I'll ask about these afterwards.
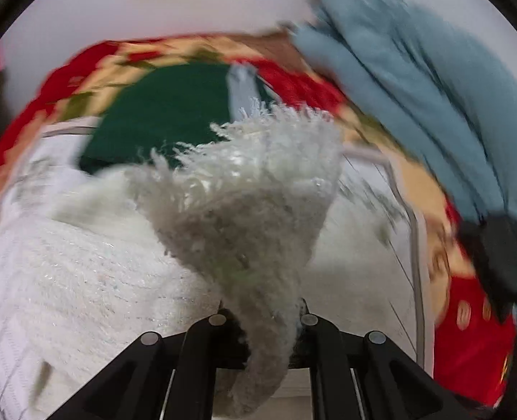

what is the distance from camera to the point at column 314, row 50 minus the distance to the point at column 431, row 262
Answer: The difference in camera distance, the point at column 314, row 50 minus the point at column 431, row 262, is 29.2 centimetres.
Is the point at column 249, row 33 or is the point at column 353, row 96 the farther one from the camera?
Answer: Comparing the point at column 249, row 33 with the point at column 353, row 96, the object at greater depth is the point at column 249, row 33.
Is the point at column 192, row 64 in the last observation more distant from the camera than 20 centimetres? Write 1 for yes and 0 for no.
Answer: 1
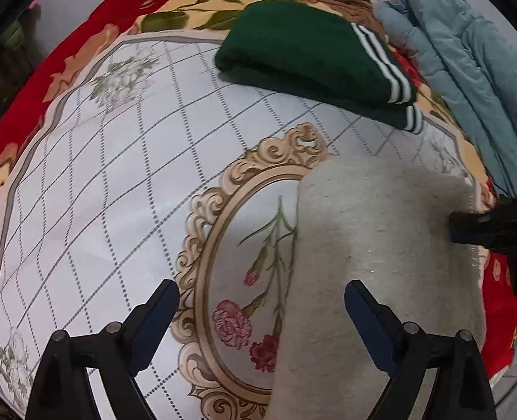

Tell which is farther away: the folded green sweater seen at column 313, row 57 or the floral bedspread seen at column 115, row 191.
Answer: For the folded green sweater seen at column 313, row 57 versus the floral bedspread seen at column 115, row 191, the deeper object is the folded green sweater.
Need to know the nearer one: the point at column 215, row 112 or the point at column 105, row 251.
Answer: Depth-wise, of the point at column 215, row 112 and the point at column 105, row 251, the nearer is the point at column 105, row 251.
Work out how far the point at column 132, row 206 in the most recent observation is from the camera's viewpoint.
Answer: As far as I can tell, the point at column 132, row 206 in the most recent observation is 20.7 centimetres from the camera.
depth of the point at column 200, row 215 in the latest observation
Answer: The camera is separated from the point at column 200, row 215 in the latest observation by 21.6 centimetres.
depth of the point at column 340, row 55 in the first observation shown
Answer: The point at column 340, row 55 in the first observation shown sits 50.3 centimetres from the camera.
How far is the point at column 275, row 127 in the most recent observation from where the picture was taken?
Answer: The picture puts the point at column 275, row 127 in the most recent observation at a depth of 26.8 centimetres.
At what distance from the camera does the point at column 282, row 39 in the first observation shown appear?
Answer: The point at column 282, row 39 in the first observation shown sits 62.2 centimetres from the camera.
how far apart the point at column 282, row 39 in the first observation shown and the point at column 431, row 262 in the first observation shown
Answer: The segment joining the point at column 282, row 39 in the first observation shown and the point at column 431, row 262 in the first observation shown has a length of 81.1 centimetres.
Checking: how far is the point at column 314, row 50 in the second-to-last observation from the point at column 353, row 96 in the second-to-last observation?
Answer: A straight line from the point at column 314, row 50 in the second-to-last observation to the point at column 353, row 96 in the second-to-last observation would be 21.3 centimetres long.
